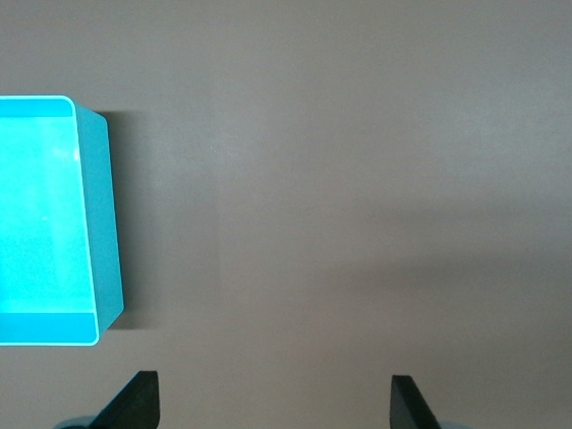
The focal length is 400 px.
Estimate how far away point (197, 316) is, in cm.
62.4
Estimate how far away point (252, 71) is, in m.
0.56
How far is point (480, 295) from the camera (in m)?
0.62
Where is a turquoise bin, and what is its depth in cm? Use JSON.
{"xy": [47, 289], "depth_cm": 61.6}
